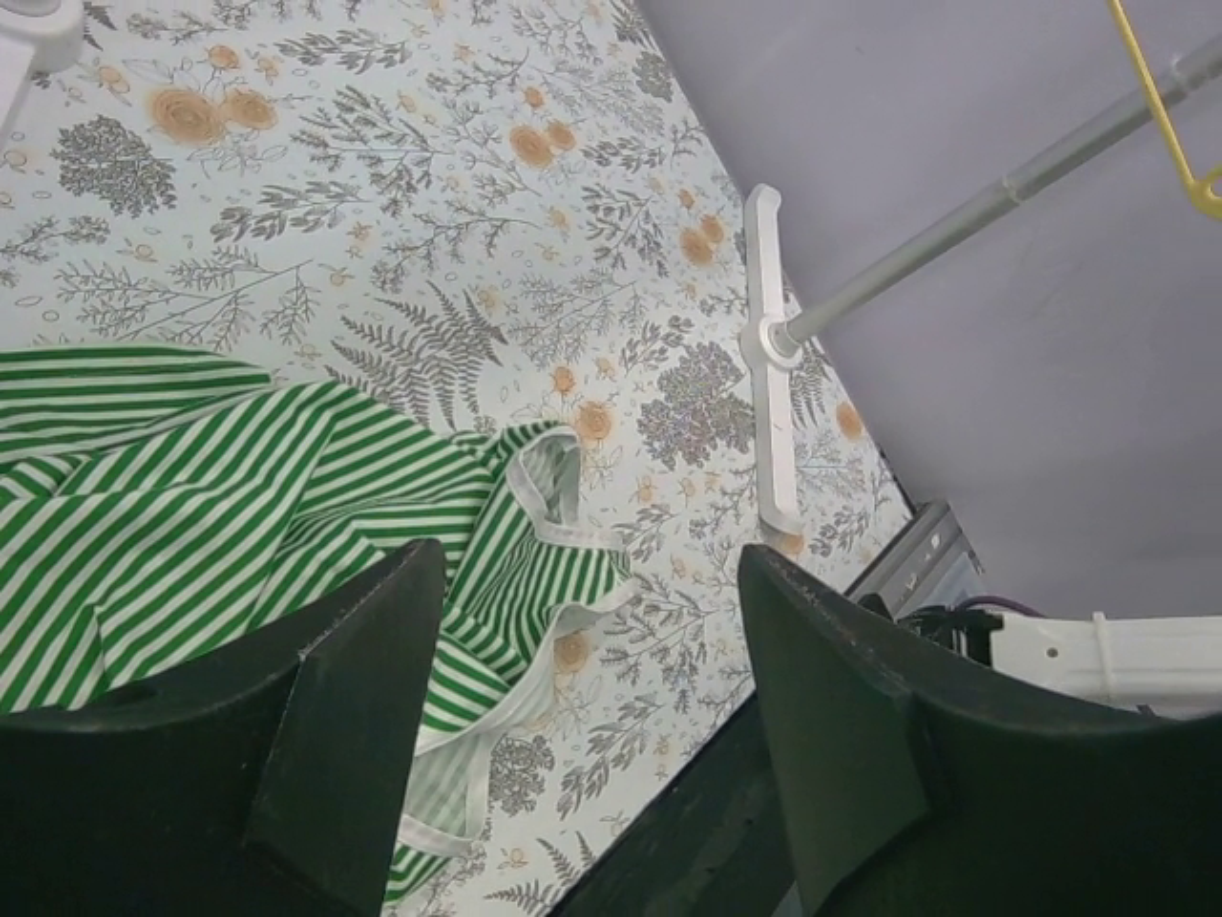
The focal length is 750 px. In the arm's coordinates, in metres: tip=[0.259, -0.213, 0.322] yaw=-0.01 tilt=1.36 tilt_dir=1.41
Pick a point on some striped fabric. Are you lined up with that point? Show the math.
Striped fabric: at (188, 497)
Where the gripper would land, going straight down: (236, 703)
Offset right in the picture ~ -0.051 m
Offset up in the picture ~ 0.076 m
Picture right, in the arm's axes = (cos(yaw), sin(yaw)) = (cos(-0.01), sin(-0.01)) = (1.000, -0.010)
Picture up, in the arm's axes = (-sin(yaw), cos(yaw)) = (0.010, 1.000)
Move = offset right * picture right + offset up * picture up = -0.051 * (1.000, -0.010) + 0.076 * (0.010, 1.000) = (-0.050, 0.077) m
Goal = tip + move = (0.259, -0.213) + (-0.050, 0.077) = (0.209, -0.136) m
Length of the move = sqrt((-0.050)**2 + 0.077**2) = 0.092 m
Lined up (within 0.02 m)? 0.092 >= 0.02, so no
